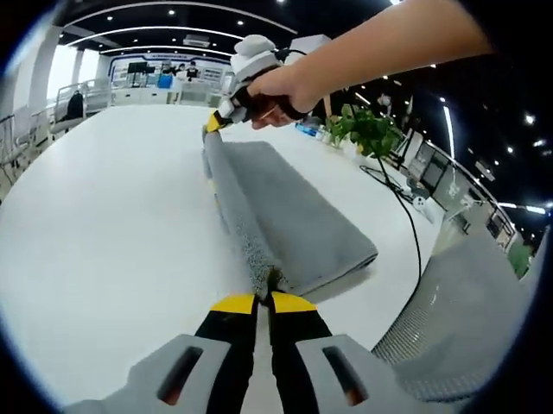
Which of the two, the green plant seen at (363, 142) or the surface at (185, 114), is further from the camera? green plant seen at (363, 142)
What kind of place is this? It looks like a large indoor workspace or lab with a dark ceiling and bright lights.
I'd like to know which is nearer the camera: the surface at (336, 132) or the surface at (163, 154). surface at (163, 154)
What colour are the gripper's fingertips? Yellow and black
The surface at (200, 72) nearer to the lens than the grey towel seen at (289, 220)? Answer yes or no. No
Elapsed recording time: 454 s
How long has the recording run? 454 seconds
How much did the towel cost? The photo can't show what the towel cost.
